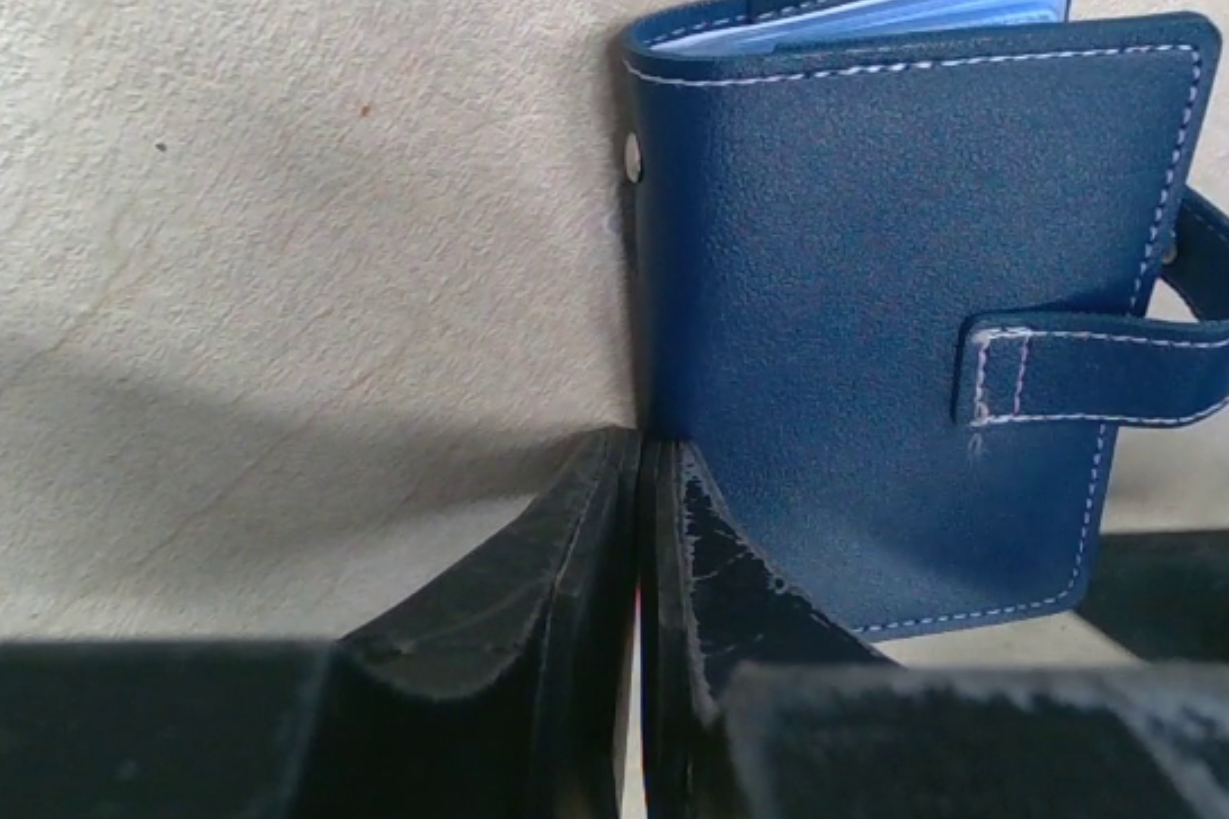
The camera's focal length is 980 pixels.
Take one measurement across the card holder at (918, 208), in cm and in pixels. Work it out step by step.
Real size ≈ 9.1 cm
Opposite edges: (645, 364), (1228, 221)
Size in pixels = √((1228 - 645)² + (364 - 221)²) = 600 px
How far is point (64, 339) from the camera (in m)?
0.108
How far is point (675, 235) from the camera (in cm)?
12.6
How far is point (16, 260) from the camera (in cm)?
10.3
